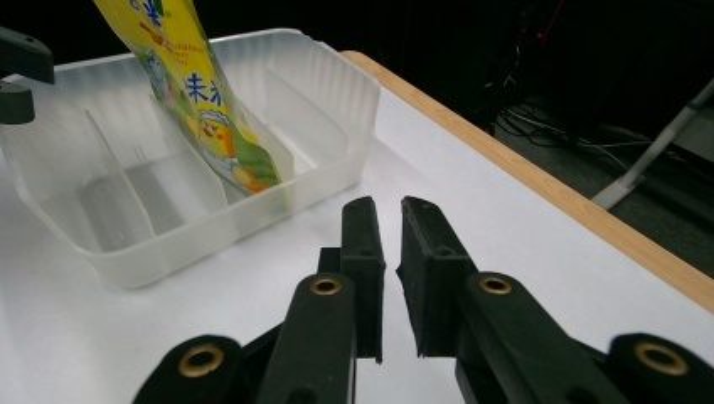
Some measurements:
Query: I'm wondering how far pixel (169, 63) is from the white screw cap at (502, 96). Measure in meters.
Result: I can't find the white screw cap in this picture.
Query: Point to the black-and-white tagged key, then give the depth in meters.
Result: I'd need a view that shows the black-and-white tagged key, and this one doesn't.
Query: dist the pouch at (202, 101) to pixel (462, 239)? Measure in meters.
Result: Close to 0.226 meters.
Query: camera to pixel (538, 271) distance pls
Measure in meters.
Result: Depth: 0.299 meters.
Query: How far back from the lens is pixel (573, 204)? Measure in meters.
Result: I'd estimate 0.387 meters.
